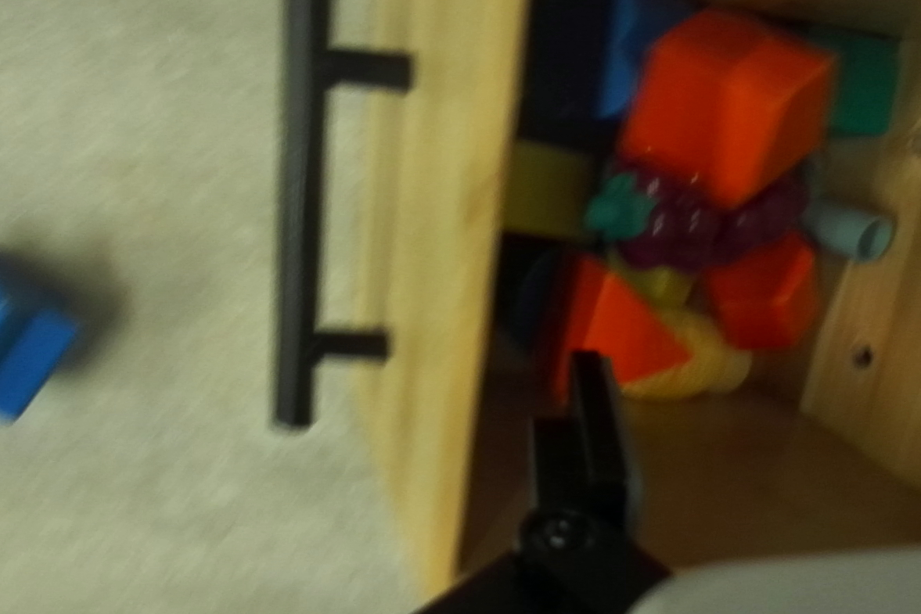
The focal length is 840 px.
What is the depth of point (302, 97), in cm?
20.6
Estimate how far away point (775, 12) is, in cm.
26.0
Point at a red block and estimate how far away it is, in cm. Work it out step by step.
Position in the image: (760, 289)
Endpoints: (719, 321), (814, 278)
Apparent size = √((814 - 719)² + (321 - 278)²) = 104 px
Actual size ≈ 3.5 cm
Depth = focal length · actual size / apparent size = 840 · 3.5 / 104 = 28.3 cm
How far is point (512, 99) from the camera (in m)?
0.152
